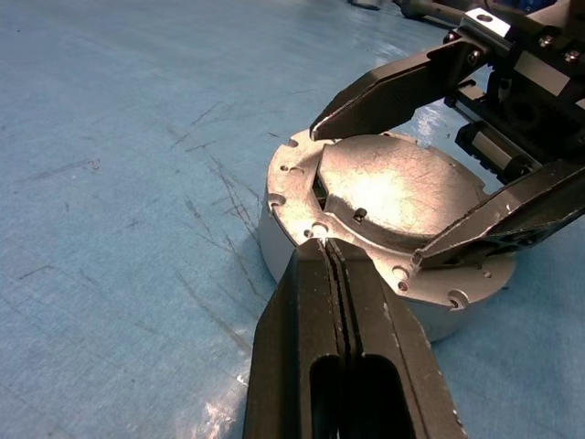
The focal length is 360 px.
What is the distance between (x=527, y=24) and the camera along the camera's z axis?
0.410 ft

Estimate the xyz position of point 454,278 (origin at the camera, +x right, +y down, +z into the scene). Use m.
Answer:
(0.051, 0.018, 0.113)

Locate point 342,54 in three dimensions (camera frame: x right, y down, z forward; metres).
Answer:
(0.058, -0.189, 0.406)

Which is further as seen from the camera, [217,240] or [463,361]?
[217,240]

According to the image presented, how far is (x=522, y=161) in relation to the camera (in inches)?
5.51

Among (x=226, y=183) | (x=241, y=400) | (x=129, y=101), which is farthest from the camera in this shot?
(x=129, y=101)

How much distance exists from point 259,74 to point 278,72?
0.022 metres

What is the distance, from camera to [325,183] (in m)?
0.123

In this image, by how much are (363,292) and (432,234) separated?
5.3 cm

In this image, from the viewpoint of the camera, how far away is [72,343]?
107 mm

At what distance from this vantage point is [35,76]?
229mm

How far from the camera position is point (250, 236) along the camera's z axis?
15.8 centimetres

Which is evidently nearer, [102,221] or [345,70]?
[102,221]

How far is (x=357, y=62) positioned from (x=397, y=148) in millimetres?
293

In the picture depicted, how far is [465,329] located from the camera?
0.458 ft

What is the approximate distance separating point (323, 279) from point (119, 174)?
136 millimetres

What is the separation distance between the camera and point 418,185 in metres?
0.131

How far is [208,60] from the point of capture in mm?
310

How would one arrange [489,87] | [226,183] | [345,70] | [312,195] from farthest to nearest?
[345,70], [226,183], [489,87], [312,195]

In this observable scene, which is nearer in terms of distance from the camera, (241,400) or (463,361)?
(241,400)

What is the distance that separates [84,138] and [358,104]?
0.471 feet

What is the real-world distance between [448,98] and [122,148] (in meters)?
0.163

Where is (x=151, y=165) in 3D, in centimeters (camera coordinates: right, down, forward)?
(-7.1, -2.8, 18.2)
